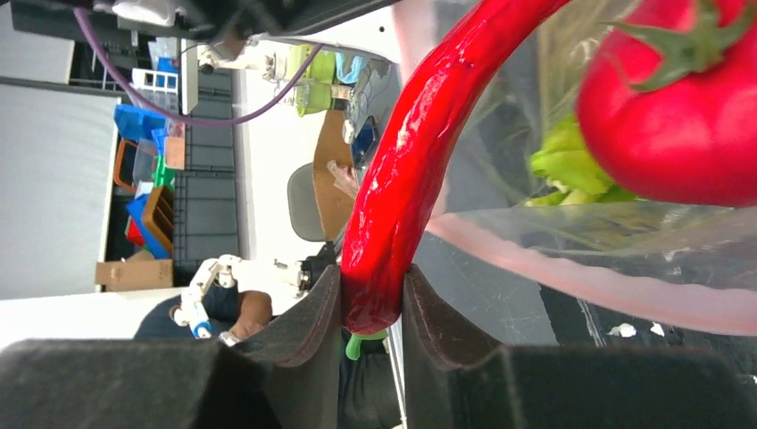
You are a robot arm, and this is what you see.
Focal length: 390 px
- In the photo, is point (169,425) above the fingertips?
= no
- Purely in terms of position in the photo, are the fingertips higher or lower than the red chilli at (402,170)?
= lower
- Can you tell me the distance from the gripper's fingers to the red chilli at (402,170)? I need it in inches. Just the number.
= 2.0
